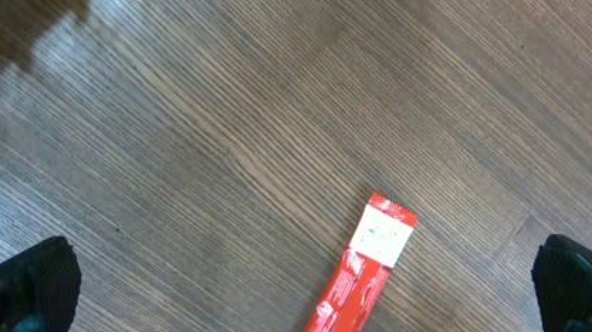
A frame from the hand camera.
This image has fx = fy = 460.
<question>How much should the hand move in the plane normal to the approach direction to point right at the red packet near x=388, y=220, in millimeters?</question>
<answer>Shift 44 mm right and 101 mm down.</answer>
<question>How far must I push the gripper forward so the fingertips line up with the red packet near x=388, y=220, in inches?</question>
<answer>Close to 5.1 in.</answer>
